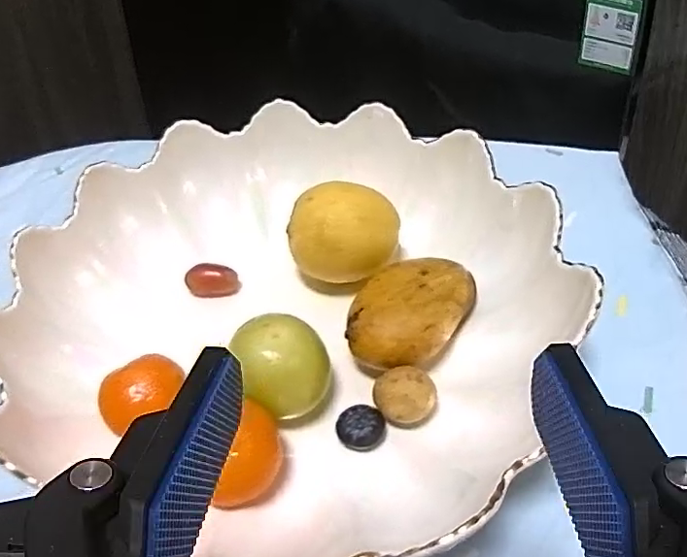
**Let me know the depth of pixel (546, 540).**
22.5 centimetres.

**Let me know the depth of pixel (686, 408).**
25.4 centimetres.

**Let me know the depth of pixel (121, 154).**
45.3 centimetres.

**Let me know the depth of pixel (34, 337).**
26.8 centimetres.

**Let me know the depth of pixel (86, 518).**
7.3 centimetres.

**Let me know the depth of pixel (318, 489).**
24.8 centimetres.

